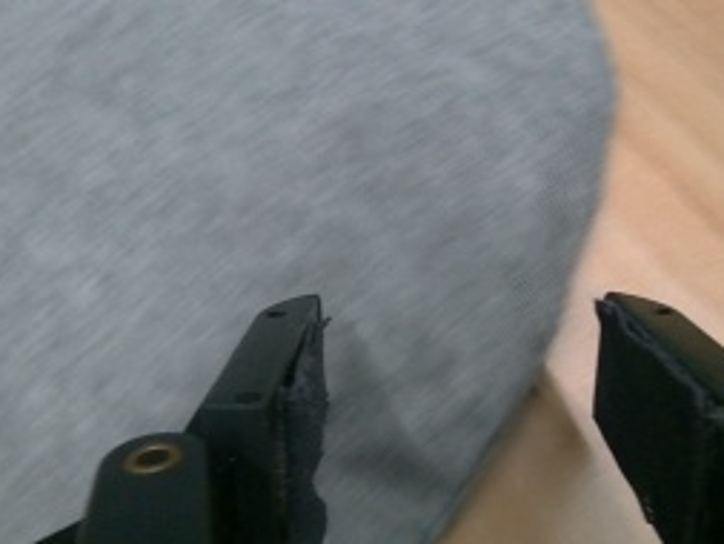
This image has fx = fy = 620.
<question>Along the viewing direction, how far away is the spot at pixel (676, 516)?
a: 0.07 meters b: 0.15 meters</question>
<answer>a: 0.07 meters</answer>
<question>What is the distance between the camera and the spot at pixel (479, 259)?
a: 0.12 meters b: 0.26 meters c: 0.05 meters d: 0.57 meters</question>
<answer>a: 0.12 meters</answer>
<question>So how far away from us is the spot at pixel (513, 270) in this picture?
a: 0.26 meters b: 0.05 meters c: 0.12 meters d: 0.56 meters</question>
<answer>c: 0.12 meters</answer>
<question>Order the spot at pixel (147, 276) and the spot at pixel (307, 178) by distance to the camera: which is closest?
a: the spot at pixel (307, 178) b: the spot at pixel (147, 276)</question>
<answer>b: the spot at pixel (147, 276)</answer>
